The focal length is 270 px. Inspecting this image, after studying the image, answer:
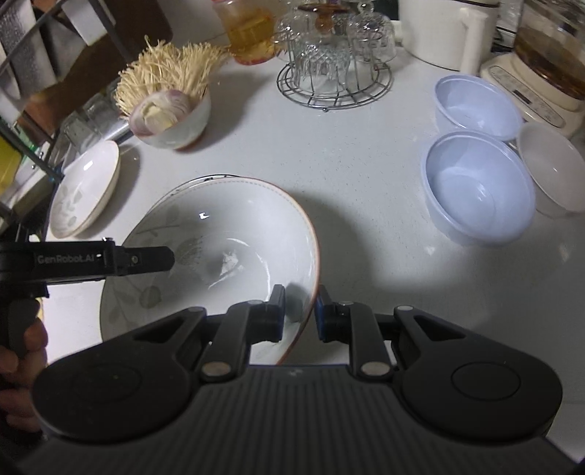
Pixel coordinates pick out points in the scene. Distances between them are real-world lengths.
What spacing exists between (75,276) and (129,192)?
0.889 ft

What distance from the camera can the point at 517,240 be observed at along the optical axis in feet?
0.677

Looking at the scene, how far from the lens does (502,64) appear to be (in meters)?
0.274

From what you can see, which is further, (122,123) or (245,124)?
(122,123)

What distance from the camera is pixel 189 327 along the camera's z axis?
74mm

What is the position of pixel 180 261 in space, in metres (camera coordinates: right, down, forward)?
(-0.094, 0.028, 0.204)

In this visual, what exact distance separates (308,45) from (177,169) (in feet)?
0.748

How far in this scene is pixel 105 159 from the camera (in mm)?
364

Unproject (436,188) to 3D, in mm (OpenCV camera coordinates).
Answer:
(141, -38, 246)

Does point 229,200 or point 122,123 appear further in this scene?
point 122,123

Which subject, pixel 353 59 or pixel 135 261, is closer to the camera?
pixel 135 261

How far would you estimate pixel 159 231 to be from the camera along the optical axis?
7.92 inches

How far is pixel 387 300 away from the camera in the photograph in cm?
21.4

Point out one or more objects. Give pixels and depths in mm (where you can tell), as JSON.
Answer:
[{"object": "kettle", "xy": [438, 29], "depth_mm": 274}, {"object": "white bowl", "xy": [552, 168]}]

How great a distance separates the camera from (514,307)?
181 millimetres

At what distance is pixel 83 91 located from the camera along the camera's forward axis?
1.153 ft

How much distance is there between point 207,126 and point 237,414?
386mm

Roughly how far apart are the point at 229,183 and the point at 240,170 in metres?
0.118
